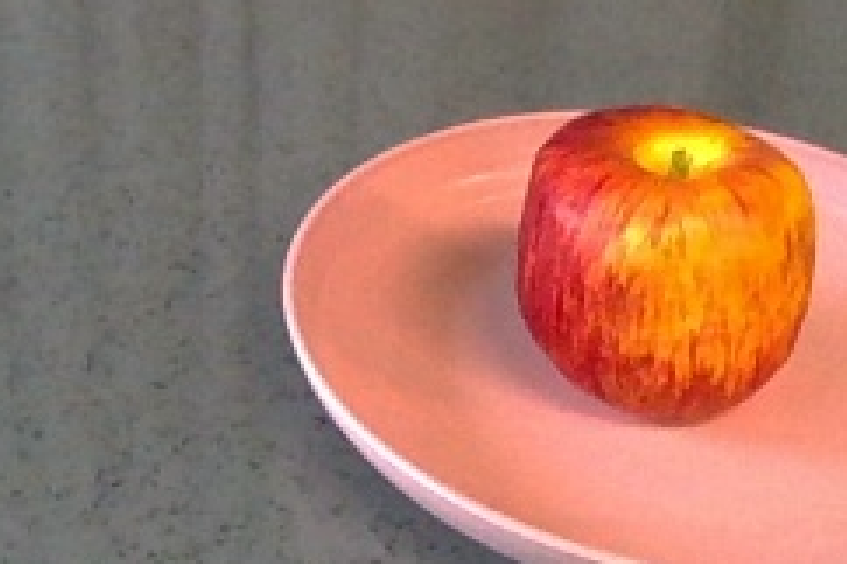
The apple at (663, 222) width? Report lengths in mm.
Just about 66 millimetres.
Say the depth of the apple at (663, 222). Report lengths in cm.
About 30.8 centimetres.
